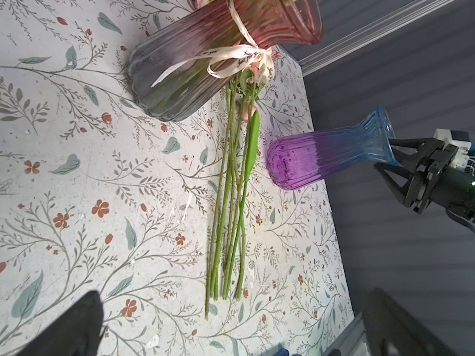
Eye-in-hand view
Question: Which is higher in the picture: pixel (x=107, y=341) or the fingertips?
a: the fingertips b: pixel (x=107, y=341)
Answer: a

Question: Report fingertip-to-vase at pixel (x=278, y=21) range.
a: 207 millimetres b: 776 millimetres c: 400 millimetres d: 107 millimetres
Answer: a

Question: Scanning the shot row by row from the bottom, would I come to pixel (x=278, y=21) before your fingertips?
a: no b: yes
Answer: a

